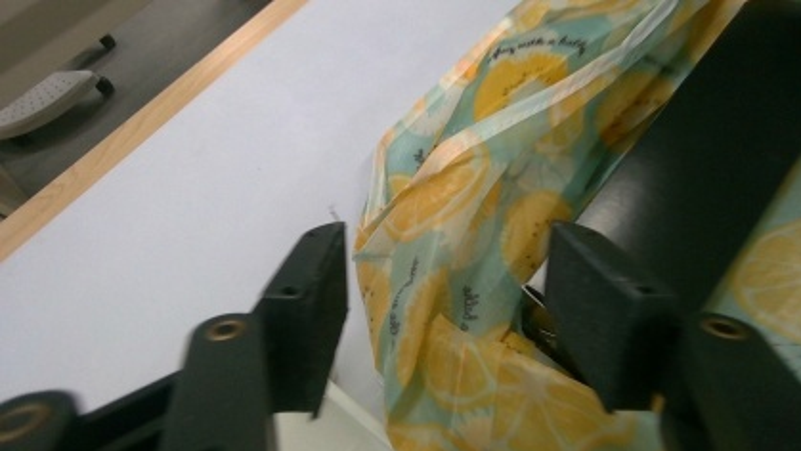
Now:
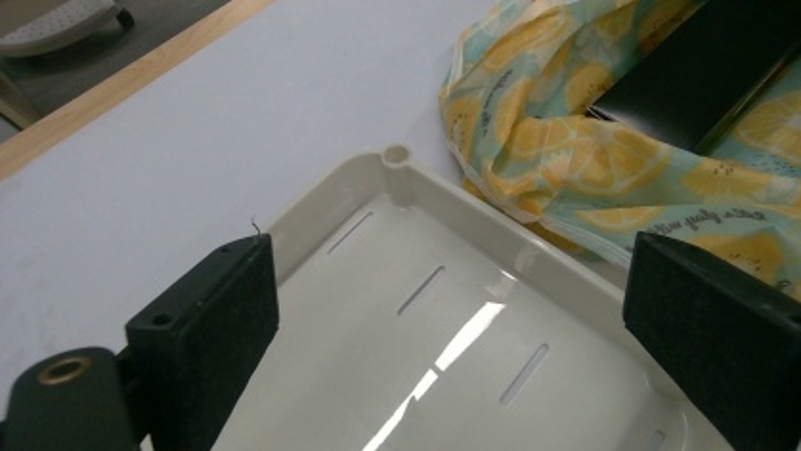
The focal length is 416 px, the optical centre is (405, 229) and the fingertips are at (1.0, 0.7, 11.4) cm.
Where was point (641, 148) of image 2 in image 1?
[589, 408]
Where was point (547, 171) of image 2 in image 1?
[460, 439]
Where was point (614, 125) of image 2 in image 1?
[546, 374]
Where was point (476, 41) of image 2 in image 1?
[402, 146]
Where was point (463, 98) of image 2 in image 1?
[369, 264]
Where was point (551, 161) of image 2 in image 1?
[465, 424]
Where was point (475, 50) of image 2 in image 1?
[399, 160]
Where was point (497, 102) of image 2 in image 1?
[404, 309]
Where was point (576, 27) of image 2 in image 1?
[500, 171]
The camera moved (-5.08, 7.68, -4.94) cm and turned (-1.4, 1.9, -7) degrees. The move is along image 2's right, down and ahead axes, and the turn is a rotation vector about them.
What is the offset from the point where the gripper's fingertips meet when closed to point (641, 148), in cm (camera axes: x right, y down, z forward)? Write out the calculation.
In image 1: (589, 408)
Lens distortion: small
With the camera's turn undone = (589, 408) rotated by (1.4, -1.9, 7) degrees = (549, 414)
Shift in y = 414 − 148 = 266 px
Pixels from centre = 414 − 229 = 185 px
Depth = (focal length × move down − pixels from centre × move ahead) ÷ shift = (416 × 7.68 − 185 × (-4.94)) ÷ 266 = (3194.88 − (-913.9)) ÷ 266 = 4108.78 ÷ 266 = 15.4 cm
Right of the camera = (x − centre x) × depth ÷ focal length = (641 − 405) × 15.4 ÷ 416 = 8.7 cm
Down from the camera = (y − centre y) × depth ÷ focal length = (148 − 229) × 15.4 ÷ 416 = -3.0 cm
Offset = (right, down, depth) − fingertips = (8.7, -3.0, 15.4) − (1.0, 0.7, 11.4) = (7.7, -3.7, 4.0) cm
Would closing now pinch that exact spot? no
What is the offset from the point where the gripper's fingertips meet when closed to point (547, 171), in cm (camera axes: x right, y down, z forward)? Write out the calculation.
In image 1: (460, 439)
Lens distortion: small
With the camera's turn undone = (460, 439) rotated by (1.4, -1.9, 7) degrees = (421, 430)
Shift in y = 430 − 171 = 259 px
Pixels from centre = 430 − 229 = 201 px
Depth = (focal length × move down − pixels from centre × move ahead) ÷ shift = (416 × 7.68 − 201 × (-4.94)) ÷ 259 = (3194.88 − (-992.94)) ÷ 259 = 4187.82 ÷ 259 = 16.2 cm
Right of the camera = (x − centre x) × depth ÷ focal length = (547 − 405) × 16.2 ÷ 416 = 5.5 cm
Down from the camera = (y − centre y) × depth ÷ focal length = (171 − 229) × 16.2 ÷ 416 = -2.3 cm
Offset = (right, down, depth) − fingertips = (5.5, -2.3, 16.2) − (1.0, 0.7, 11.4) = (4.5, -3.0, 4.8) cm
Would closing now pinch that exact spot? no
